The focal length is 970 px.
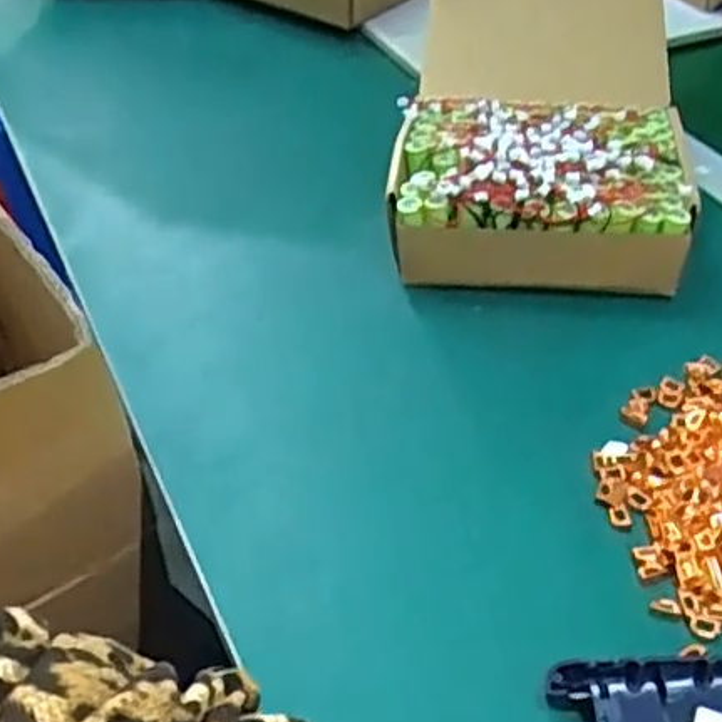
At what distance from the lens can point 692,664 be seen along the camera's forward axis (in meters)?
0.364

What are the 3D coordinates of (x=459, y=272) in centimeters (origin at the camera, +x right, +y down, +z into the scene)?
(5.6, -5.0, 55.2)

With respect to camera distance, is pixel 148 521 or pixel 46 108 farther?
pixel 46 108

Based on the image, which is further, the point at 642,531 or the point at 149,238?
the point at 149,238

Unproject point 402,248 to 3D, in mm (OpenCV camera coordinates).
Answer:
(24, -63, 549)

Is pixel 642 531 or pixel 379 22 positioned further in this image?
pixel 379 22

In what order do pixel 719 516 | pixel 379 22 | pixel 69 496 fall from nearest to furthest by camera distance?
1. pixel 719 516
2. pixel 69 496
3. pixel 379 22

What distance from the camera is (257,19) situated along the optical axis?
86.8 centimetres

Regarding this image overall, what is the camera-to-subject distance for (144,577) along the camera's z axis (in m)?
0.530

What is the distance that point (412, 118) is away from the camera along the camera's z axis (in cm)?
61.0

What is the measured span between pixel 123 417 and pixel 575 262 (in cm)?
25.6

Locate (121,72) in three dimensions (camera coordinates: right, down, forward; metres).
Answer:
(-0.204, -0.246, 0.851)

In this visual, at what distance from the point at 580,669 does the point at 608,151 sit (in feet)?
1.032

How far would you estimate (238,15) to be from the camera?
0.864 metres

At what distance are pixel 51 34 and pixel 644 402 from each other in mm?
685

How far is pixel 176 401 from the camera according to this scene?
1.667ft

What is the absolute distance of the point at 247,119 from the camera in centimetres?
85.2

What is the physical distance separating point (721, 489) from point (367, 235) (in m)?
0.291

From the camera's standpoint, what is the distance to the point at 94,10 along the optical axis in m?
0.877

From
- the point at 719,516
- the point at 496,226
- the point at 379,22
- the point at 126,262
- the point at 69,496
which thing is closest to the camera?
the point at 719,516

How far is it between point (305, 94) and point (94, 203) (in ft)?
0.872

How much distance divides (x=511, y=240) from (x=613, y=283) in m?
0.064

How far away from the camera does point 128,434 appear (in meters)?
0.468
